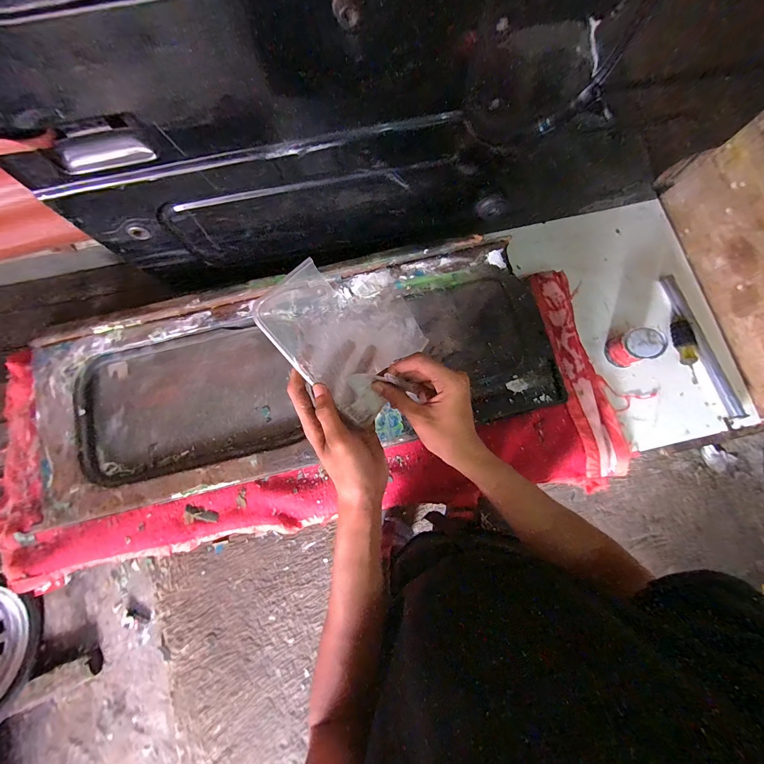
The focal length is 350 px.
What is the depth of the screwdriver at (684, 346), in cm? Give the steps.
Edge pixels: (671, 315), (697, 378)
True size parallel to the image plane ≈ 14.7 cm
Size in pixels = sqrt((697 - 671)^2 + (378 - 315)^2) = 68 px
Depth = focal length * true size / size in pixels = 350 * 14.7 / 68 = 75.7 cm
